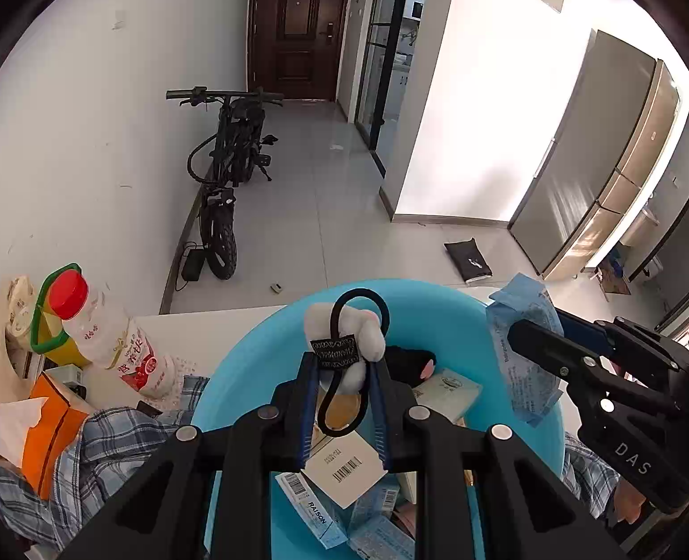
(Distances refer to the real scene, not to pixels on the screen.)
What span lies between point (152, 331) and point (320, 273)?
1.022m

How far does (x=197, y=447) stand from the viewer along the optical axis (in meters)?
0.060

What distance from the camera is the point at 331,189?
177.4 cm

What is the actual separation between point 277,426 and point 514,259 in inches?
75.10

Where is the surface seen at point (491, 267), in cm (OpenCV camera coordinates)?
(88.3, -8.0, 149.5)

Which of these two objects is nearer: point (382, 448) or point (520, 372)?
point (382, 448)

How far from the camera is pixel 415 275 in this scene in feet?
4.532

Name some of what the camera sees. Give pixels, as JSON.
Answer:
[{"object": "bicycle", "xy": [228, 167]}, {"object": "checked cloth", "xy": [99, 448]}, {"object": "orange tissue pack", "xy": [45, 425]}, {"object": "light blue basin", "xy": [432, 310]}, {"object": "red-capped bottle", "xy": [107, 336]}]

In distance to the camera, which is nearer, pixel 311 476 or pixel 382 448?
pixel 382 448

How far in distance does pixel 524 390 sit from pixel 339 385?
5.10 inches

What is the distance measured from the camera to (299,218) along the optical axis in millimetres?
1564

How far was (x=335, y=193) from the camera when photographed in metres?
1.746

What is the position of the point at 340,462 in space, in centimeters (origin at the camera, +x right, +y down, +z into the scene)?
(-0.4, 16.2, 20.8)

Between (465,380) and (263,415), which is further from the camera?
(465,380)

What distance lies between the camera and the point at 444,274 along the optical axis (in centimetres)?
141.3

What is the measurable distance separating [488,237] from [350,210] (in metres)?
0.945

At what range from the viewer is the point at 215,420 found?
0.155m

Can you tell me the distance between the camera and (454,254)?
59.36 inches
